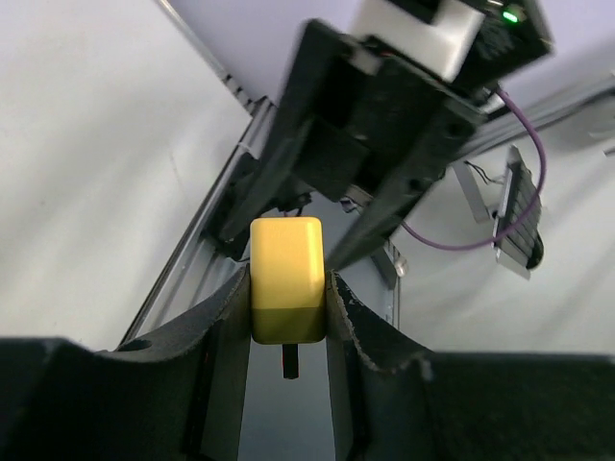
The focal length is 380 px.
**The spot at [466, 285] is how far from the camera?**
About 109.1cm.

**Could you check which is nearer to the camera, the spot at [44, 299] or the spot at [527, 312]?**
The spot at [44, 299].

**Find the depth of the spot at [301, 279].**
About 13.1cm.

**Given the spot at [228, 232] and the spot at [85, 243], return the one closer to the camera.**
The spot at [228, 232].

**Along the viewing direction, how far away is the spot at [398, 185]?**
About 19.6cm.

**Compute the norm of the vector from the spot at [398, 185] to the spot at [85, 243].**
About 33.2cm.

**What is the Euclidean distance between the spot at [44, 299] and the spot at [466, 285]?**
About 103.7cm.

